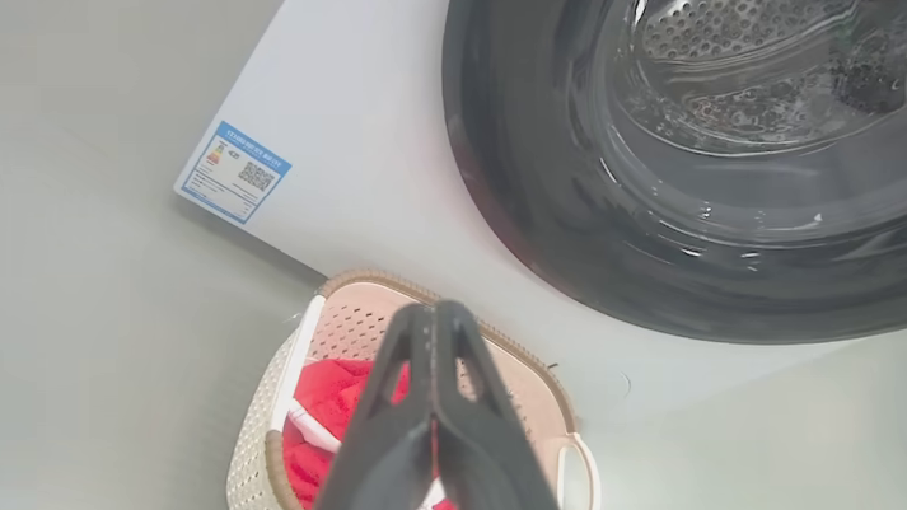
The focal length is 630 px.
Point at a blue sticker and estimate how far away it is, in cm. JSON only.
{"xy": [237, 172], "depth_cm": 57.2}
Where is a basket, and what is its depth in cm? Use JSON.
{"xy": [356, 302], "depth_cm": 56.5}
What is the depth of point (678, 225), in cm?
51.8
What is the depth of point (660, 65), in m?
0.453
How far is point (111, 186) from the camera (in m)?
0.599
